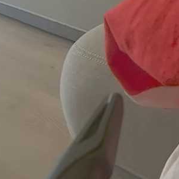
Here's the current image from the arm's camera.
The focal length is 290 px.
Distance of the spot at <25, 129> from the lens? A rough figure will do. Answer in a sentence.

Looking through the camera, the spot at <25, 129> is about 93 cm away.

Distance, the spot at <29, 7> to the spot at <23, 165>? A rough figure will do. Reply in plain English.

Straight-line distance, the spot at <29, 7> to the spot at <23, 165>: 74 cm.

Estimate how far the spot at <25, 129> lies from the spot at <28, 54> in the physical scene. A rough figure will do. Answer in a sentence.

The actual distance between the spot at <28, 54> and the spot at <25, 129> is close to 44 cm.

Estimate the camera's range to the spot at <43, 77>. A rough figure will do. Answer in a sentence.

The distance between the lens and the spot at <43, 77> is 114 cm.

In this picture, how far from the camera is the spot at <19, 50>? A rough figure will do. Answer in a sentence.

The spot at <19, 50> has a depth from the camera of 132 cm.

closer one? the spot at <7, 98> / the spot at <29, 7>
Answer in a sentence.

In the comparison between the spot at <7, 98> and the spot at <29, 7>, the closer to the camera is the spot at <7, 98>.

